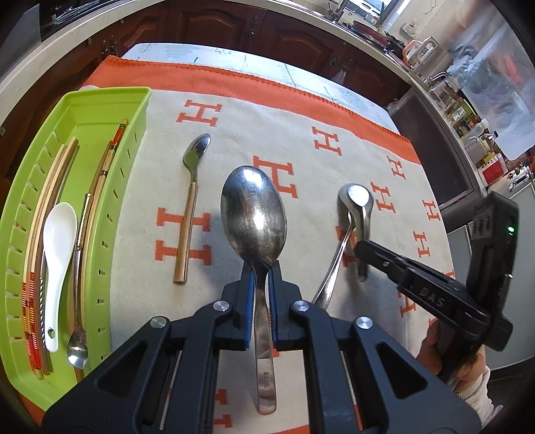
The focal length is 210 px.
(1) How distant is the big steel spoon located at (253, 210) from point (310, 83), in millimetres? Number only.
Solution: 373
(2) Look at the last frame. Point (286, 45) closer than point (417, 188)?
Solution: no
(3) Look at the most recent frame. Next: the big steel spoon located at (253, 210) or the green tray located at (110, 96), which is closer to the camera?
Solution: big steel spoon
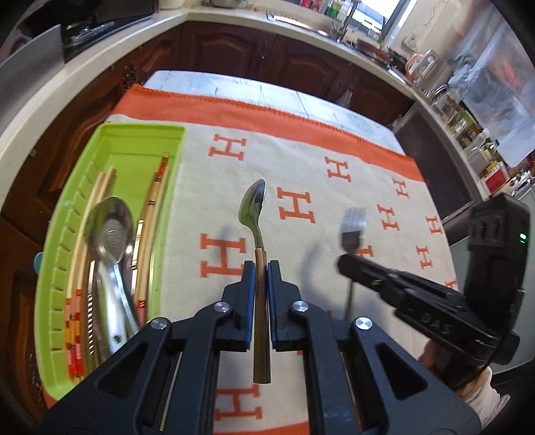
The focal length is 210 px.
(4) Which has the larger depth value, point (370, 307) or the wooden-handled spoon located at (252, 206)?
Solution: point (370, 307)
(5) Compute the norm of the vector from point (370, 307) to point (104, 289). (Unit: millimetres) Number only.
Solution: 289
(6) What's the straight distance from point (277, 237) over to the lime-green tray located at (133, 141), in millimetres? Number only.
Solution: 209
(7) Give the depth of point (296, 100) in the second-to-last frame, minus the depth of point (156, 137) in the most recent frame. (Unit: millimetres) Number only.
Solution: 86
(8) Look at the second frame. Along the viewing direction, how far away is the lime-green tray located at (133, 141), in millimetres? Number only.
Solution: 206
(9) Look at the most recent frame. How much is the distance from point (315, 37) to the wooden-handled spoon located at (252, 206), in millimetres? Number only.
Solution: 810
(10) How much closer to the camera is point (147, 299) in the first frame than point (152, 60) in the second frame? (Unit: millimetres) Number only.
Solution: 297
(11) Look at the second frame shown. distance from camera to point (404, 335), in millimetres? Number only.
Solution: 200
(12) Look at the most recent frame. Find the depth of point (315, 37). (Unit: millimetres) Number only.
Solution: 561
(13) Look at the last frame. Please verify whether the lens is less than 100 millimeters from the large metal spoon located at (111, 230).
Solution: no
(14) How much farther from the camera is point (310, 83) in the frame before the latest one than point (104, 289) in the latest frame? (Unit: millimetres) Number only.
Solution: 232
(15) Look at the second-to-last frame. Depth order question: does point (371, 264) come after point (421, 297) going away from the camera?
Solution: yes
